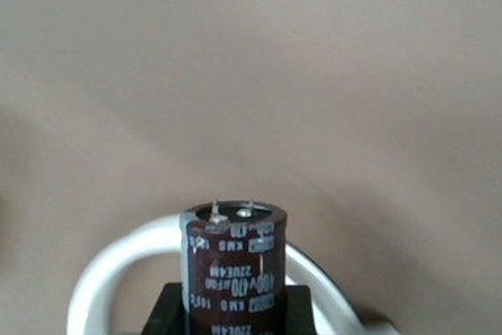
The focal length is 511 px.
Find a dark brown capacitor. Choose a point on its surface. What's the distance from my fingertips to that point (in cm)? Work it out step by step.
Where the fingertips would meet: pixel (235, 330), depth ≈ 16.4 cm
Dark brown capacitor: pixel (233, 271), depth ≈ 13.5 cm
Forward = object depth - fingertip depth = 13.5 - 16.4 = -2.9 cm
Right of the fingertips ≈ 0.1 cm
Down from the fingertips ≈ -2.7 cm
Distance = √(forward² + right² + down²) = √((-2.9)² + 0.1² + (-2.7)²) = 4.0 cm
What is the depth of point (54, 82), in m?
0.28
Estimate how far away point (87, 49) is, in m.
0.26
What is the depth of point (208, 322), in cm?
13.7
